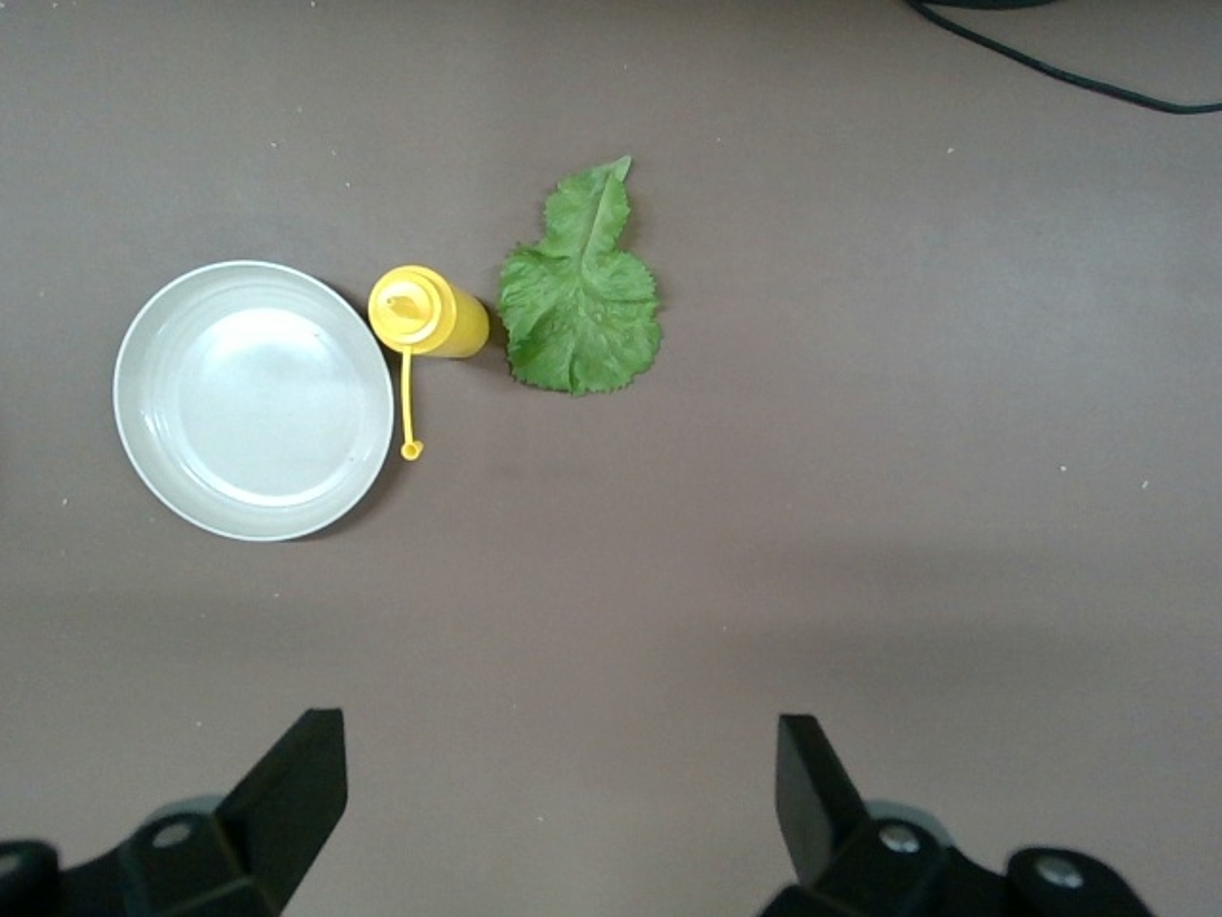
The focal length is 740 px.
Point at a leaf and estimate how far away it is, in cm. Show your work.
Position in the image: (579, 297)
Opposite edges: (556, 190), (595, 390)
Size in pixels = sqrt((595 - 556)**2 + (390 - 190)**2) = 204 px
Actual size ~ 14.4 cm
Distance from the camera = focal length * actual size / size in pixels = 740 * 14.4 / 204 = 52.2 cm
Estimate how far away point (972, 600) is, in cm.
56.9
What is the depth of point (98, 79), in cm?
51.8
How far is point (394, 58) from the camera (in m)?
0.52
